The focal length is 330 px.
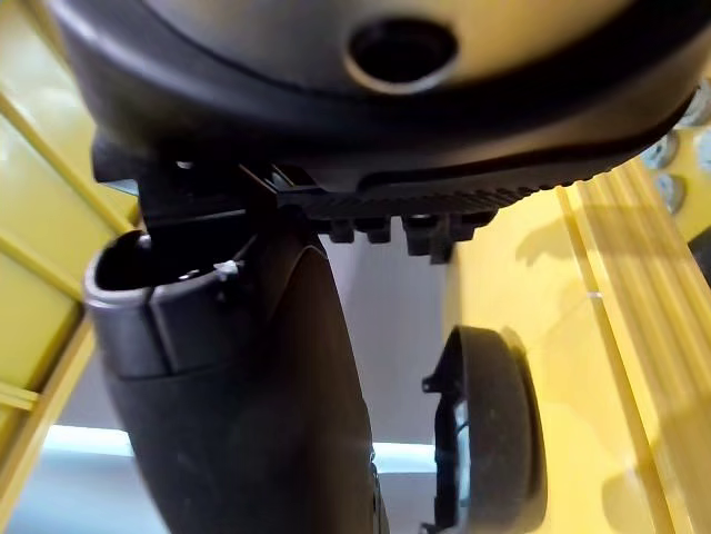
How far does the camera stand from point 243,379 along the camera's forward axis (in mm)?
57

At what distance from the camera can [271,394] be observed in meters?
0.060

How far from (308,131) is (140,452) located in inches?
2.50

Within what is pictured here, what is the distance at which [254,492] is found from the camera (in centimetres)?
6.4

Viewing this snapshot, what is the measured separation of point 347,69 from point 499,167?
0.107ft

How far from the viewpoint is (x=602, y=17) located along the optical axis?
0.045 meters

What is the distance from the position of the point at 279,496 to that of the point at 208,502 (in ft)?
0.044

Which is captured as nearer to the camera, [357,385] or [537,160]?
[537,160]

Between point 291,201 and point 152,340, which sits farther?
point 291,201

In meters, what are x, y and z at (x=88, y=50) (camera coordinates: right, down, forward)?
(-0.039, -0.032, 0.047)

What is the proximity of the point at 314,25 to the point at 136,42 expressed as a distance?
0.082 feet

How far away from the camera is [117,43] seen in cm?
4.6

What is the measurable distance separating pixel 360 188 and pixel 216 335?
0.039 m

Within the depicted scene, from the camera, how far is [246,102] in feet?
0.165

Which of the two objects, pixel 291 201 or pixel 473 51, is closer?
pixel 473 51

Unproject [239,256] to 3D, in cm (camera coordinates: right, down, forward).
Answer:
(-2.0, -0.3, 5.5)

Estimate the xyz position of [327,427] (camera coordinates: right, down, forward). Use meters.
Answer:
(-0.008, 0.033, 0.072)

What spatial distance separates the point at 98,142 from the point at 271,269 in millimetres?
39

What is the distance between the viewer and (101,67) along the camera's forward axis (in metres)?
0.048

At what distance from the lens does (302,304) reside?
68mm

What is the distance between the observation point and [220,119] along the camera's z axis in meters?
0.051
